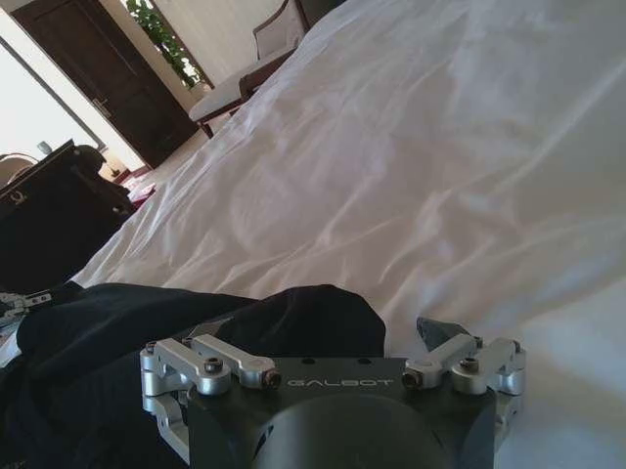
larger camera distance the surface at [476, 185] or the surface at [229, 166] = the surface at [229, 166]
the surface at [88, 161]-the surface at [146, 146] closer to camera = the surface at [88, 161]
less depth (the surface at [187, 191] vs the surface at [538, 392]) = the surface at [538, 392]
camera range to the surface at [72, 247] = 3123 mm
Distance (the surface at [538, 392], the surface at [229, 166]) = 523 mm
